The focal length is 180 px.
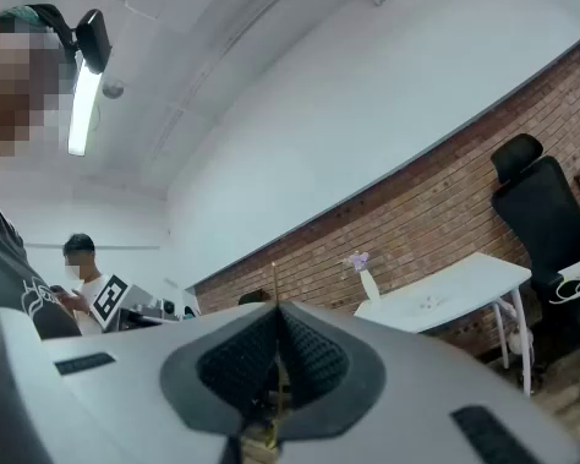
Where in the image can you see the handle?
(273, 282)

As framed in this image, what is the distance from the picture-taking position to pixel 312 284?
4.914ft

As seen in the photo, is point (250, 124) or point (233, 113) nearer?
point (250, 124)

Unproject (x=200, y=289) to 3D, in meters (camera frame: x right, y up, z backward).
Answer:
(-1.269, -0.845, -2.443)

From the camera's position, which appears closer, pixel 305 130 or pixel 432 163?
pixel 432 163

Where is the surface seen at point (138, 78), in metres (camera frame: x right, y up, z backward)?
(-1.598, 1.593, -1.201)

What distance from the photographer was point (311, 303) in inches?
58.92

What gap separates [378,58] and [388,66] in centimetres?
12.9

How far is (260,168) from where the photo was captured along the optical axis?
162.9 centimetres

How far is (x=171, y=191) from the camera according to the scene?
9.041 feet

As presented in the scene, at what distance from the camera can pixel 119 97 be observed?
4.113 ft

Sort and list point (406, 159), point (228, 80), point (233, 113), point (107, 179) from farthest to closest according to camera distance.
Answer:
point (107, 179), point (233, 113), point (228, 80), point (406, 159)

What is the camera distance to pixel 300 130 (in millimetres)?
1393

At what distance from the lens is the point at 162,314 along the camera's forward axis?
0.213 m

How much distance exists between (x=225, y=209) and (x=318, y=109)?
1.339m

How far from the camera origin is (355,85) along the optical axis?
1.121 m

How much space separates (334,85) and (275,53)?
971mm

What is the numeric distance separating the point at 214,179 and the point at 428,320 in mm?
2234
